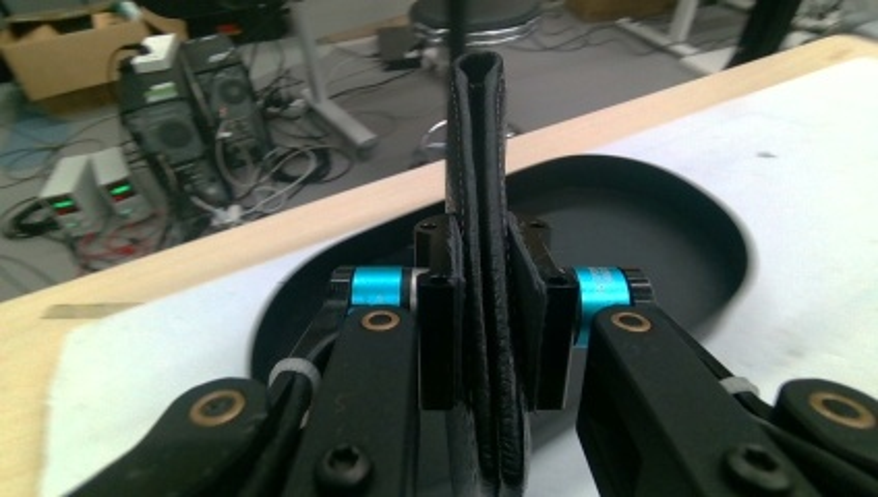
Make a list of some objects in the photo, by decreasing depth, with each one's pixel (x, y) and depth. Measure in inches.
1. black electronic device: [400, 48], 83.1 in
2. cardboard box: [46, 61], 66.4 in
3. black electronic device: [220, 75], 52.2 in
4. black electronic device: [162, 110], 44.7 in
5. black oval tray: [622, 212], 12.8 in

